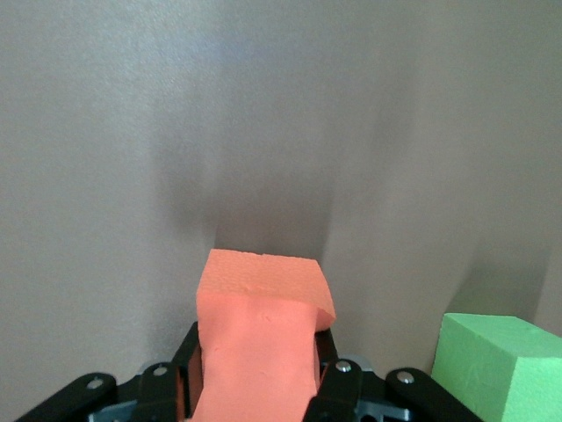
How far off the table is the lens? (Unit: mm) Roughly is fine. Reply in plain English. The camera is at 196 mm.
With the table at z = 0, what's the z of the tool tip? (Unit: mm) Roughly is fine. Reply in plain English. The tips are 46 mm up.
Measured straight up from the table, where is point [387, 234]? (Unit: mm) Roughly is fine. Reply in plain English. It's 0 mm up.
